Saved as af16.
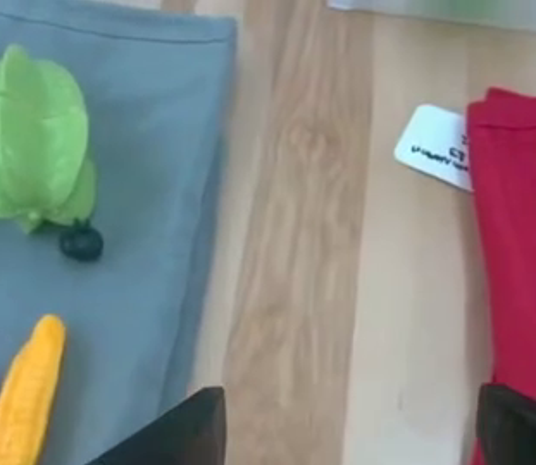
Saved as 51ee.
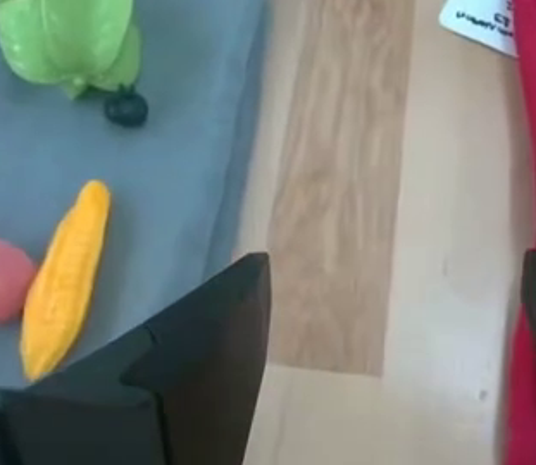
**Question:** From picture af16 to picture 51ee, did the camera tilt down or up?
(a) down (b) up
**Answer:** a

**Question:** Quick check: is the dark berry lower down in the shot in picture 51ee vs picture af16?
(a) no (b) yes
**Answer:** a

